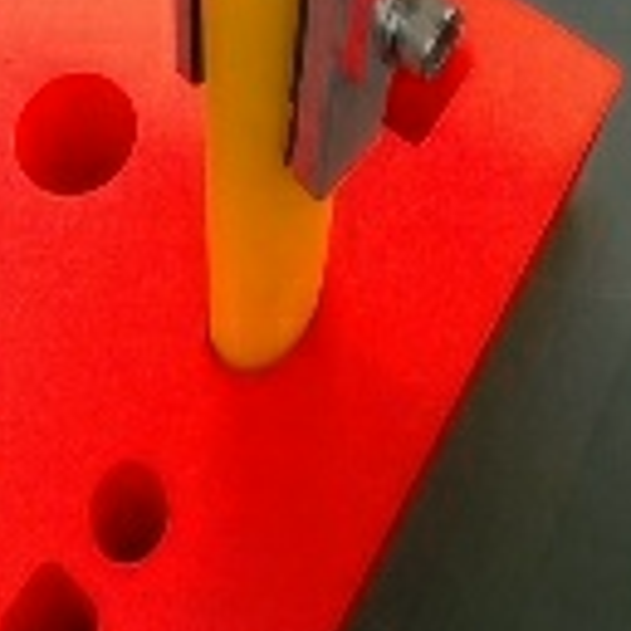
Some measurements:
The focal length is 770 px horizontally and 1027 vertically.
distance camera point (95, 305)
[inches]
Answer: Approximately 7.5 inches
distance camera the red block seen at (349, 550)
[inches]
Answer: Approximately 6.8 inches
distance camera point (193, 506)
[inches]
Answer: Approximately 6.8 inches
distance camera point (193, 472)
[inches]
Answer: Approximately 6.9 inches
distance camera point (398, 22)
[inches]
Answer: Approximately 4.4 inches
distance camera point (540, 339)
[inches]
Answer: Approximately 10.2 inches
